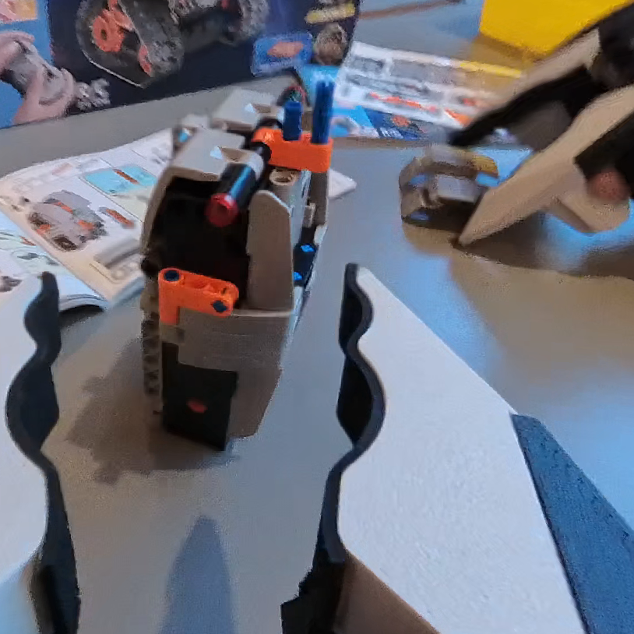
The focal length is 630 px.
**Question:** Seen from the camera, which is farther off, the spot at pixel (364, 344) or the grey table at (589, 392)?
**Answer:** The grey table at (589, 392)

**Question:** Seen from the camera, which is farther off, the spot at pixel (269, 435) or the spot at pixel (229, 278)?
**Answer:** The spot at pixel (269, 435)

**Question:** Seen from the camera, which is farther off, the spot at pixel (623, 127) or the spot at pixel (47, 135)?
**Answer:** The spot at pixel (47, 135)

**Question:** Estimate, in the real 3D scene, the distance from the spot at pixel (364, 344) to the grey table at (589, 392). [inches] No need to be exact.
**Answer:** About 8 inches

